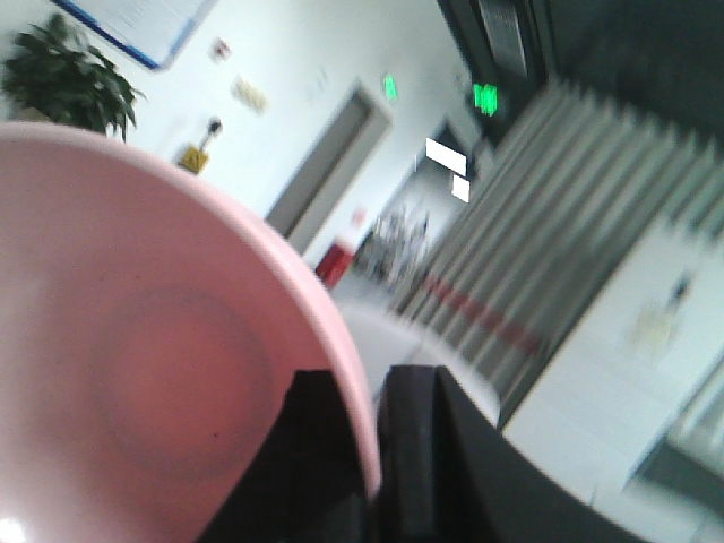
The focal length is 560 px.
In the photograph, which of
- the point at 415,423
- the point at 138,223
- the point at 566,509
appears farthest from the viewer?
the point at 138,223

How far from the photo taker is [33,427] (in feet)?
0.485

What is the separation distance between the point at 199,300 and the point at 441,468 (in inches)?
3.46

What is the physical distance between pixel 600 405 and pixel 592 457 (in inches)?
9.87

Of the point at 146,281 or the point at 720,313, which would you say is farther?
the point at 720,313

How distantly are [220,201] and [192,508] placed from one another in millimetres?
95

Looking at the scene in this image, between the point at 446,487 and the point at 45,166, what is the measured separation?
0.099 metres

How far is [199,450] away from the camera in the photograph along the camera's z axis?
6.04 inches

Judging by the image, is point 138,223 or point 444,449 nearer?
point 444,449

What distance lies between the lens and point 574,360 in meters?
2.869

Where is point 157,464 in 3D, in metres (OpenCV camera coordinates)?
(-0.055, 0.056, 0.154)

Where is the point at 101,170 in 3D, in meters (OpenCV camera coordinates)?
(-0.054, -0.019, 0.118)

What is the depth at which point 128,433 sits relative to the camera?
0.156 metres

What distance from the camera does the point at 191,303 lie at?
15.1cm

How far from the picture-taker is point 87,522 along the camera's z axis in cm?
14.4

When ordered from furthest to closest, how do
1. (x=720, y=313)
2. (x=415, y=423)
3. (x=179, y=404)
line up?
(x=720, y=313), (x=179, y=404), (x=415, y=423)

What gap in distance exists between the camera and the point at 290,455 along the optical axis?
0.084m

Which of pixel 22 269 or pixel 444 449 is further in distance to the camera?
pixel 22 269

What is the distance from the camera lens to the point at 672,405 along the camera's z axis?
2626mm

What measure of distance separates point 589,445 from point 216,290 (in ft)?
9.787

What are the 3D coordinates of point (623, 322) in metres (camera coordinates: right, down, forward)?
(1.324, 0.322, 2.802)

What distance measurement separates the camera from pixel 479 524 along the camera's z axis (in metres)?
0.070

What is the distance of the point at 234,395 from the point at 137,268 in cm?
4.3
